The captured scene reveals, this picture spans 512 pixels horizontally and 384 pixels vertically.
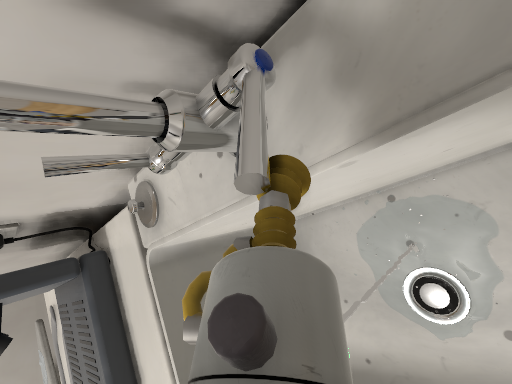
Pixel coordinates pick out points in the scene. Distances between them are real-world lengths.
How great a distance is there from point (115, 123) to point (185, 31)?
3.90 inches

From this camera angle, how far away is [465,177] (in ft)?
1.245

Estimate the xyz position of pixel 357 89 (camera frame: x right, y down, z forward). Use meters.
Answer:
(0.064, -0.065, 0.167)

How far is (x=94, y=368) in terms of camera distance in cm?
51.6

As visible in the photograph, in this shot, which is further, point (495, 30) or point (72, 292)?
point (72, 292)

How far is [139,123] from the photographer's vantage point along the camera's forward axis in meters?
0.158

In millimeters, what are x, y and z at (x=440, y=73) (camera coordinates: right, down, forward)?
(96, -62, 138)

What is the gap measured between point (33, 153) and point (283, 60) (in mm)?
285

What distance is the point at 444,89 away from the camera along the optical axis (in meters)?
0.137

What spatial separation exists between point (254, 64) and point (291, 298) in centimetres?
12.7

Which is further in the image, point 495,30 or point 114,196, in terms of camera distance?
point 114,196

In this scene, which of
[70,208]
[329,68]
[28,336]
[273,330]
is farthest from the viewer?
[28,336]

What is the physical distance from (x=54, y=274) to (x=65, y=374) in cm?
97.0

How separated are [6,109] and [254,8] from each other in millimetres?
169

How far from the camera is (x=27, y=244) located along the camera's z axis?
68.7 cm

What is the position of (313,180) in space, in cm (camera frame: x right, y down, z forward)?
(4.6, -0.9, 21.3)

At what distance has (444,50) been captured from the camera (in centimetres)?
13.5

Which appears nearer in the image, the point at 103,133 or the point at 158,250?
the point at 103,133

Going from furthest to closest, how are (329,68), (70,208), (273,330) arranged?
(70,208) → (329,68) → (273,330)

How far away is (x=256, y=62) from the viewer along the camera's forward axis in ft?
0.481

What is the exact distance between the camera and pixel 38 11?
152 millimetres

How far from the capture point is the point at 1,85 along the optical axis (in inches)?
4.53

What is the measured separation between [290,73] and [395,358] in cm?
52.5
